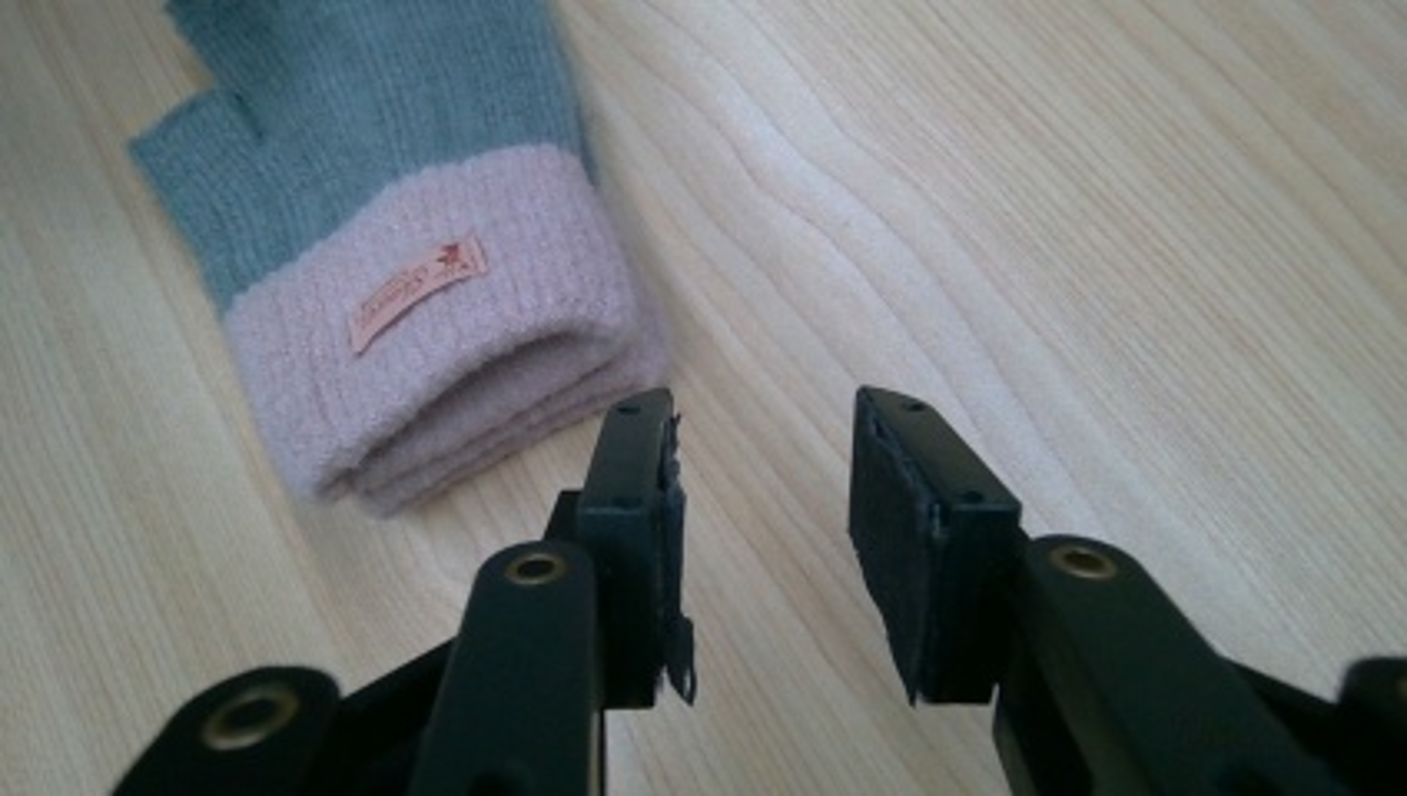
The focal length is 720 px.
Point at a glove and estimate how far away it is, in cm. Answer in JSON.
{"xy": [413, 203], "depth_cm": 15.1}
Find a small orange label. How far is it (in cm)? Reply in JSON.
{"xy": [456, 263], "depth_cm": 14.3}
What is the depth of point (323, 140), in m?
0.175
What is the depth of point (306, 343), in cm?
14.4
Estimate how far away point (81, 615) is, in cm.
16.6
